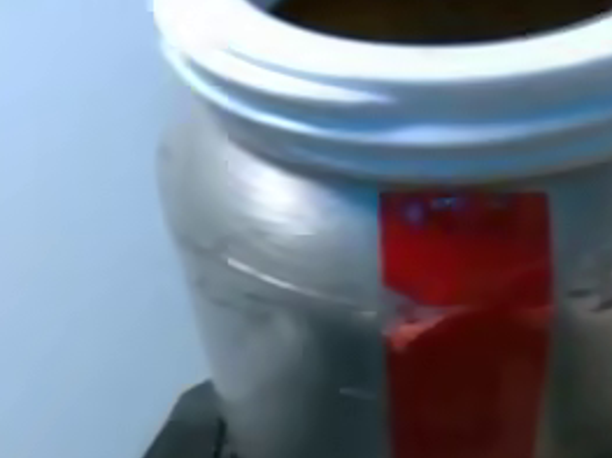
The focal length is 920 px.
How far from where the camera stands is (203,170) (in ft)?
0.248

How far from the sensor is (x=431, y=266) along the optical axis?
0.066 metres

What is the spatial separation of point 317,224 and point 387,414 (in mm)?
17

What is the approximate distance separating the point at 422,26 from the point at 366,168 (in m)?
0.035

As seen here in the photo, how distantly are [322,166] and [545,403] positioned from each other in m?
0.026

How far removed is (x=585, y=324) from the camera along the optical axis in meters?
0.069

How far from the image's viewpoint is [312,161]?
0.067m

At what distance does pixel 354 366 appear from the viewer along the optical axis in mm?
71

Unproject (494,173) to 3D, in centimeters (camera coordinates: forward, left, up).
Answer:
(6.5, -1.3, 0.4)

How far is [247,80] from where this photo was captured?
6.6 cm

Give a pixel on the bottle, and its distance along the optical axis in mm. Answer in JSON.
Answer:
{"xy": [447, 287], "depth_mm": 66}

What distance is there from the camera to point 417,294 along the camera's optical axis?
0.066 m

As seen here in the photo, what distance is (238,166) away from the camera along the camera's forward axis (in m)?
0.073

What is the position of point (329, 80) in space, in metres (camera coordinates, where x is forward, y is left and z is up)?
(0.064, -0.002, 0.010)
